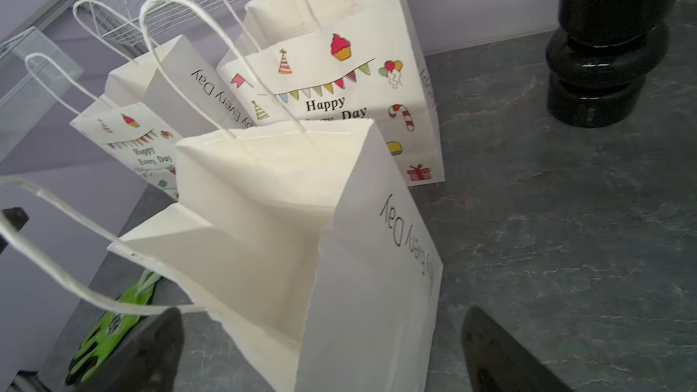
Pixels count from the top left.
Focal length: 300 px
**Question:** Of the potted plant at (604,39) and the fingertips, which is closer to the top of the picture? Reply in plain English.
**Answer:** The potted plant at (604,39) is nearer the top of the picture than the fingertips.

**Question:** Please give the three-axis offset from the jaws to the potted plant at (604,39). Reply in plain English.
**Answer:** That's 0.29 meters to the right, 0.05 meters up and 0.26 meters forward.

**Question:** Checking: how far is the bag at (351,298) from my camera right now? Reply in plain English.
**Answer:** Depth: 0.17 meters.

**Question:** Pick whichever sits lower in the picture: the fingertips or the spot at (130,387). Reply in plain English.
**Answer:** The spot at (130,387) is lower in the picture.

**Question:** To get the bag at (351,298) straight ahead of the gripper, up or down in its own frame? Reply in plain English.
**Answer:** In the gripper frame, the vertical direction toward the bag at (351,298) is down.

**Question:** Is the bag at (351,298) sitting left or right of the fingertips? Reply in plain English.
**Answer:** Looks like right.

